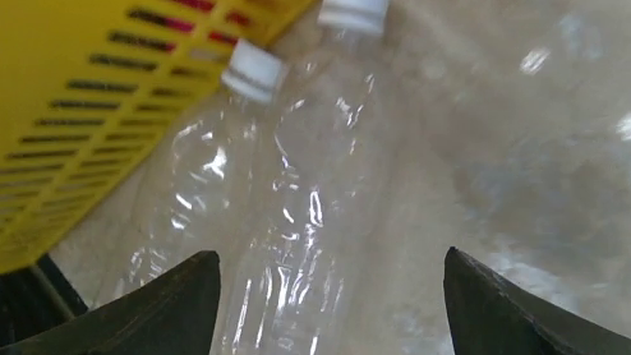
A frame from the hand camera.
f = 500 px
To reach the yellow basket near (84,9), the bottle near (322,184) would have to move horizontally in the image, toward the left.
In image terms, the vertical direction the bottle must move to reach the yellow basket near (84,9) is up.
